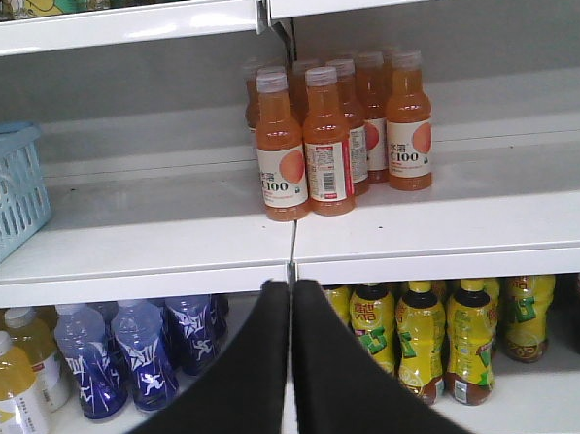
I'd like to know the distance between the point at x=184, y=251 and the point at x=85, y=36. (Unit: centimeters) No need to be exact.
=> 28 centimeters
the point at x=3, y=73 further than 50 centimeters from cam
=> yep
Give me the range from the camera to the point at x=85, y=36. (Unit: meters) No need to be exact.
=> 0.46 meters
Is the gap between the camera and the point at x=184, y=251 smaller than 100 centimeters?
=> yep
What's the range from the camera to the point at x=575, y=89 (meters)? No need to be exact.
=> 0.80 meters
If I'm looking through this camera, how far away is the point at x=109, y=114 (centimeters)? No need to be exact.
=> 87 centimeters
